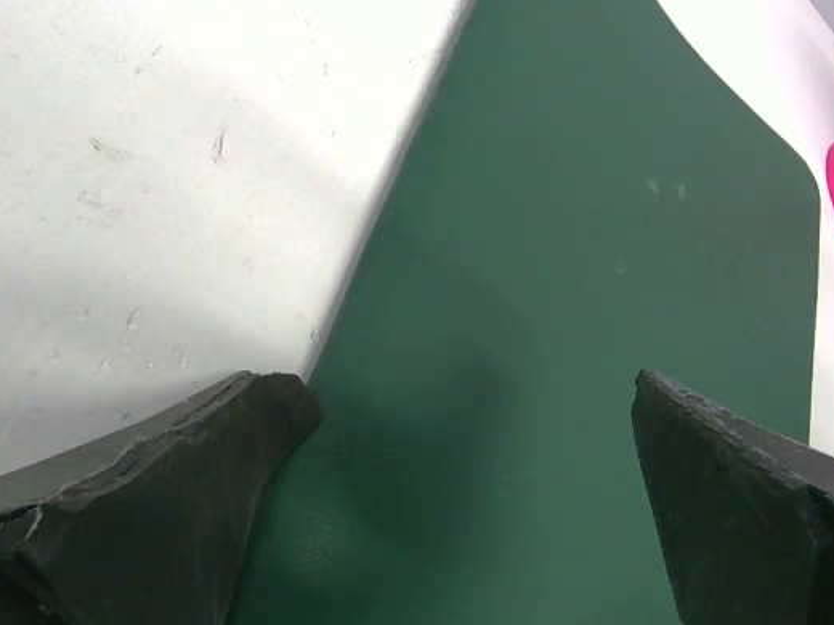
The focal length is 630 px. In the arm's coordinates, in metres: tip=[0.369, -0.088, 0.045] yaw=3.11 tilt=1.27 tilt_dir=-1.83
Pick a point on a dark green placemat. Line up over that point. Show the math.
Dark green placemat: pixel (595, 220)
Going straight down, the gripper lands at: (398, 400)
Gap right in the picture ≈ 0.077 m
Gap up in the picture ≈ 0.073 m
Picture right, in the arm's axes = (cos(yaw), sin(yaw)) = (cos(3.11), sin(3.11)) = (-1.000, 0.032)
Picture up, in the arm's axes = (-sin(yaw), cos(yaw)) = (-0.032, -1.000)
Move = gap right × picture right + gap up × picture up = 0.077 × (-1.000, 0.032) + 0.073 × (-0.032, -1.000) = (-0.079, -0.071) m
Target = tip + move = (0.369, -0.088) + (-0.079, -0.071) = (0.290, -0.159) m
Distance to move = √((-0.079)² + (-0.071)²) = 0.106 m
Lined up already (within 0.02 m)? 0.106 ≥ 0.02, so no
